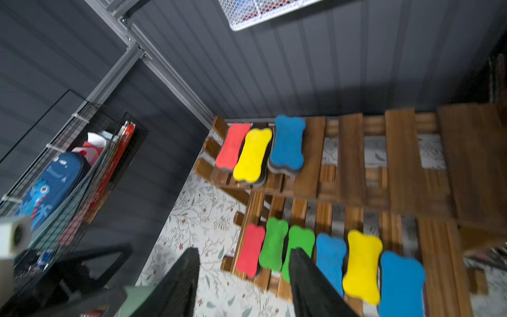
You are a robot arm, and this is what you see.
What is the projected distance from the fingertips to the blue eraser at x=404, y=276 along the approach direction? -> About 2.5 in
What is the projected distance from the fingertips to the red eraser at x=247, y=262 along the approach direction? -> About 4.8 in
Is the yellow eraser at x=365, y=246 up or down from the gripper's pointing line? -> Down
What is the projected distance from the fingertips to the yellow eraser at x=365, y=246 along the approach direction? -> About 3.8 in
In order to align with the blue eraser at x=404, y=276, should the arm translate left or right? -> Right
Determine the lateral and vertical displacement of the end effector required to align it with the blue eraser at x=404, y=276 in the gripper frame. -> 7.1 in to the right / 4.6 in down
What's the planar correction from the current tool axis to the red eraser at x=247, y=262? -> 0.1 in to the right / 7.2 in down
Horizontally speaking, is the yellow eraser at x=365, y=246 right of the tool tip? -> Yep
